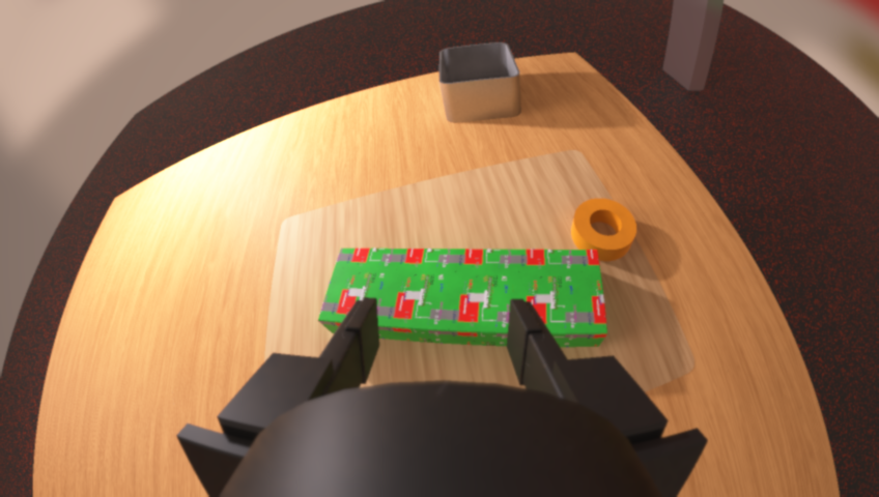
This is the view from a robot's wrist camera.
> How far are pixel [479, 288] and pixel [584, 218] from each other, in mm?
125
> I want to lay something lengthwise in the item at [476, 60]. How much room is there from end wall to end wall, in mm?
129
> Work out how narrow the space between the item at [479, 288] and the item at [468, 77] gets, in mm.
235
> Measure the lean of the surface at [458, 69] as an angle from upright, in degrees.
0
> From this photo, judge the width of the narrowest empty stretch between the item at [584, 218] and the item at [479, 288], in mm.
10
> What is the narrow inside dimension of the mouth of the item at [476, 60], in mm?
102
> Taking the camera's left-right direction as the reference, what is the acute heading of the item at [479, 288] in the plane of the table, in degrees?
7
